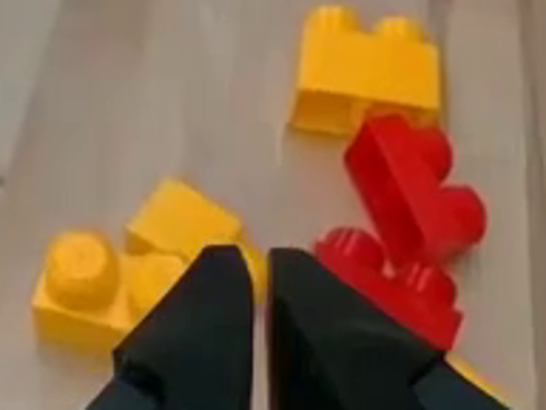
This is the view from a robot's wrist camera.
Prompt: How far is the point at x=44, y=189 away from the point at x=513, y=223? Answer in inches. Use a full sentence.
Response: A straight line from the point at x=44, y=189 to the point at x=513, y=223 would be 8.4 inches long.

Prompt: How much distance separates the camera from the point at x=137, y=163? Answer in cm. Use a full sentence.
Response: Seen from the camera, the point at x=137, y=163 lies at a depth of 42.0 centimeters.

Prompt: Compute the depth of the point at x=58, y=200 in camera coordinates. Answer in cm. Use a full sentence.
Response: The estimated depth of the point at x=58, y=200 from the camera is 40.4 centimeters.

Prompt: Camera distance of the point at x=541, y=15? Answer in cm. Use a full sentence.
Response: The estimated depth of the point at x=541, y=15 from the camera is 50.5 centimeters.

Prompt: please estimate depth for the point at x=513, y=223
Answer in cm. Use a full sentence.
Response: The distance between the lens and the point at x=513, y=223 is 43.8 centimeters.

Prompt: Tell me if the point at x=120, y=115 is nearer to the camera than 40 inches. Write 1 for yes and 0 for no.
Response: 1

